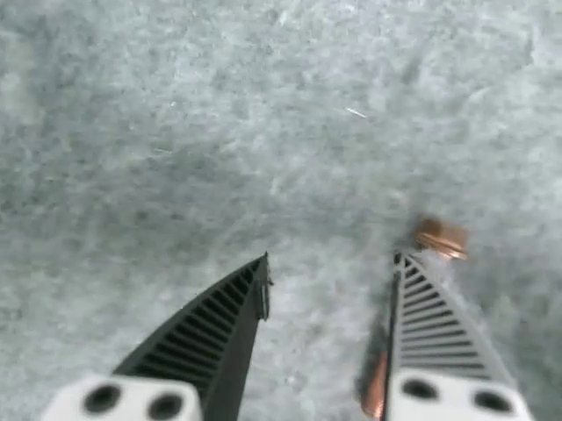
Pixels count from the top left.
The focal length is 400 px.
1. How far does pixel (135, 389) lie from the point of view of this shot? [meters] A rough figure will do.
About 0.07 meters
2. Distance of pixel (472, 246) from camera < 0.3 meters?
Yes
